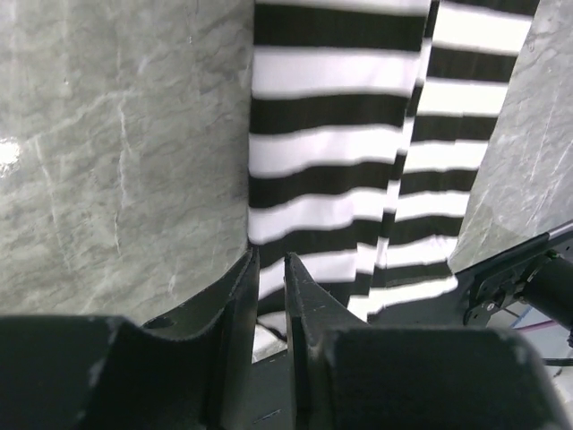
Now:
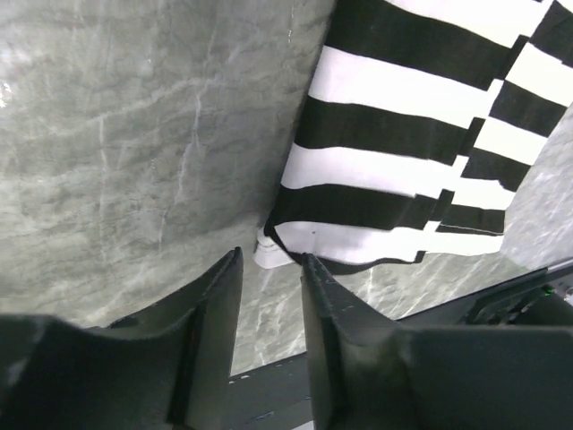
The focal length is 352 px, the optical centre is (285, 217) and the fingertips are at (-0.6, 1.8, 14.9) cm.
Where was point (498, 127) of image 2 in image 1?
[440, 91]
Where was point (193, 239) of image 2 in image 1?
[149, 240]
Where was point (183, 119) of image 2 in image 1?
[111, 130]
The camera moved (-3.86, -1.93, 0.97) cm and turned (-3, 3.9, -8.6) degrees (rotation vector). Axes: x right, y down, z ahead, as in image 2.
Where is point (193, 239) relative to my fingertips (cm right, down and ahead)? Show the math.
Match in image 1: (149, 240)
Lens distortion: small
With the camera's turn undone = (149, 240) rotated by (3, -3.9, 8.6) degrees = (120, 199)
Parallax in x = 120 - 193 = -73 px
Pixels from centre = 120 - 285 = -165 px
Depth = (focal length · move right - pixels from centre · move ahead) / parallax = (352 · (-3.86) - (-165) · 0.97) / (-73) = (-1358.72 - (-160.05)) / (-73) = -1198.67 / (-73) = 16.4 cm
Right of the camera = (x - centre x) · depth / focal length = (193 - 285) · 16.4 / 352 = -4.3 cm
Down from the camera = (y - centre y) · depth / focal length = (239 - 217) · 16.4 / 352 = 1.0 cm
Offset = (right, down, depth) - fingertips = (-4.3, 1.0, 16.4) - (-0.6, 1.8, 14.9) = (-3.7, -0.8, 1.5) cm
Between the fingers? maybe
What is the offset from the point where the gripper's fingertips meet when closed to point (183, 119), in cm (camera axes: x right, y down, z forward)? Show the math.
Match in image 1: (111, 130)
Lens distortion: small
With the camera's turn undone = (111, 130) rotated by (3, -3.9, 8.6) degrees = (94, 78)
Parallax in x = 94 - 183 = -89 px
Pixels from centre = 94 - 285 = -191 px
Depth = (focal length · move right - pixels from centre · move ahead) / parallax = (352 · (-3.86) - (-191) · 0.97) / (-89) = (-1358.72 - (-185.27)) / (-89) = -1173.45 / (-89) = 13.2 cm
Right of the camera = (x - centre x) · depth / focal length = (183 - 285) · 13.2 / 352 = -3.8 cm
Down from the camera = (y - centre y) · depth / focal length = (119 - 217) · 13.2 / 352 = -3.7 cm
Offset = (right, down, depth) - fingertips = (-3.8, -3.7, 13.2) - (-0.6, 1.8, 14.9) = (-3.2, -5.5, -1.7) cm
Between the fingers? no
